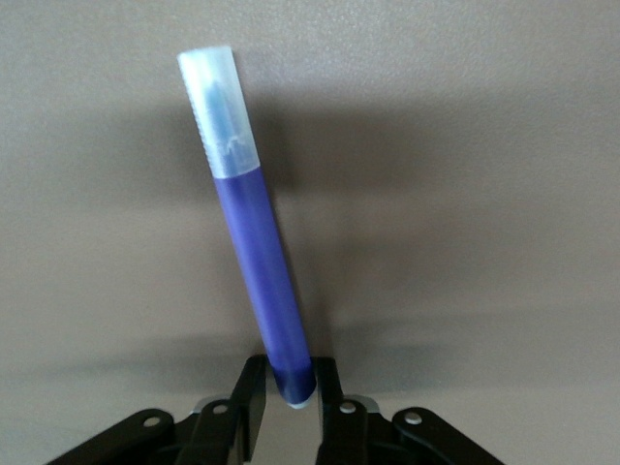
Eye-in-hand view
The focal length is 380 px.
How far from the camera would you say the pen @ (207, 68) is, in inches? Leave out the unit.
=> 4.1
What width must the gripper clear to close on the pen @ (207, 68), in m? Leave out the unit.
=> 0.015
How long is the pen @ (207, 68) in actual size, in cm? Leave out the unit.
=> 12.8
